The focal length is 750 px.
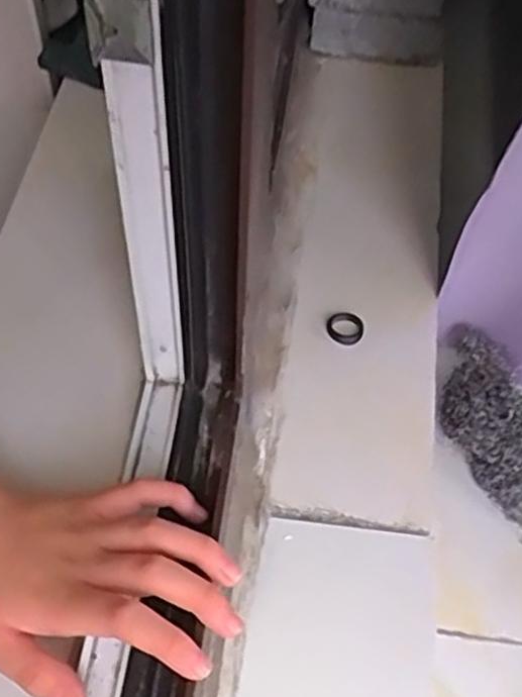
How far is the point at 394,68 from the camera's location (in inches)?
24.07

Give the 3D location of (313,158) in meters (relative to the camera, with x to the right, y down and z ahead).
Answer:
(0.036, -0.129, 0.559)

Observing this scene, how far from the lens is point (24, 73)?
0.623m

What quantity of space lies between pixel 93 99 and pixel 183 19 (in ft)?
1.166

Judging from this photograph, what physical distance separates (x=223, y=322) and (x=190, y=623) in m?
0.143

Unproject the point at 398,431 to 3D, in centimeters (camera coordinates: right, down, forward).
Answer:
(7.6, 4.7, 41.6)

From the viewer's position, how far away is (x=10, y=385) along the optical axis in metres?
0.436

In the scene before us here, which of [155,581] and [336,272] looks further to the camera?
[336,272]

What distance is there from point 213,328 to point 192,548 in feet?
0.358

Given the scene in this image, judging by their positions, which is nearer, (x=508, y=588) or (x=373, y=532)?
(x=373, y=532)

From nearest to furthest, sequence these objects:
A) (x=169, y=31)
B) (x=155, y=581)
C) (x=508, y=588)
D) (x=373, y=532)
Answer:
(x=169, y=31), (x=155, y=581), (x=373, y=532), (x=508, y=588)

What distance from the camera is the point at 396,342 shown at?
0.454 m

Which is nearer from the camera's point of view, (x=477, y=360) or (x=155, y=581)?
(x=155, y=581)

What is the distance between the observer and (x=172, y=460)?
37.9 centimetres

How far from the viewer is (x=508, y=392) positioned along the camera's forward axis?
0.495m

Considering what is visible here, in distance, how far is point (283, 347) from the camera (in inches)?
17.87

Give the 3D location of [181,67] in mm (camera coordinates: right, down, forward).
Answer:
(-27, -91, 269)

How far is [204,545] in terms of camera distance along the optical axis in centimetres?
31.6

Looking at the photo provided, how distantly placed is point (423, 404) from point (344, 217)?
161 mm

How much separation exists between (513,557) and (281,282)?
22.4cm

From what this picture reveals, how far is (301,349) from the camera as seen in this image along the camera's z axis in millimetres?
455

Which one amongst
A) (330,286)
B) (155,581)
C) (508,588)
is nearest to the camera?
(155,581)

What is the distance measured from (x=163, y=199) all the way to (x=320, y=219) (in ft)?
0.754
